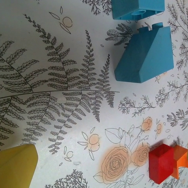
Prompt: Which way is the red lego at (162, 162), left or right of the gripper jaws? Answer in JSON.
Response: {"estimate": "right"}

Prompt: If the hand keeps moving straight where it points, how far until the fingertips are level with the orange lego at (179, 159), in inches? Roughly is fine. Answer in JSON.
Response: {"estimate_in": 3}

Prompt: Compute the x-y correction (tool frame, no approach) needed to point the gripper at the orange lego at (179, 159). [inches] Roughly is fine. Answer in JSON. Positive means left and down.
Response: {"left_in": -4, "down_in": 4}

